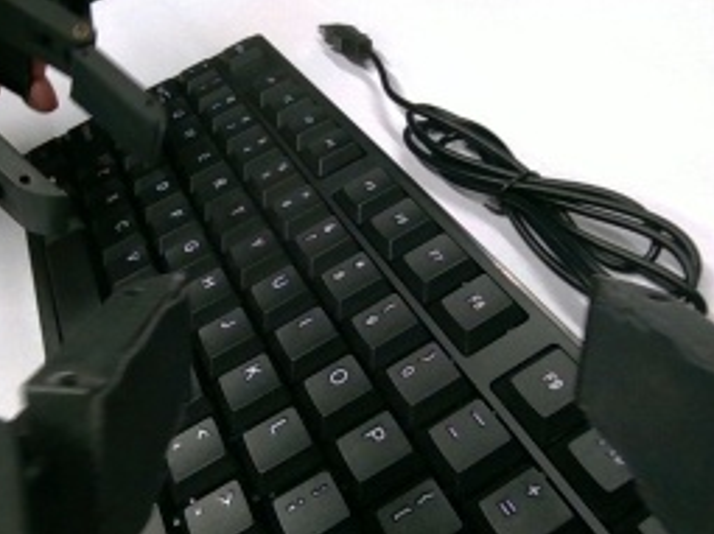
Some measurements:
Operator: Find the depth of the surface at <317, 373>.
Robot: Approximately 6.0 inches.
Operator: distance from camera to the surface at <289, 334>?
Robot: Depth: 6.4 inches.
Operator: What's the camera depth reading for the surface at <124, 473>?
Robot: Looks like 2.6 inches.
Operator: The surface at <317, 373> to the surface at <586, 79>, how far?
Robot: Somewhere around 6.6 inches.
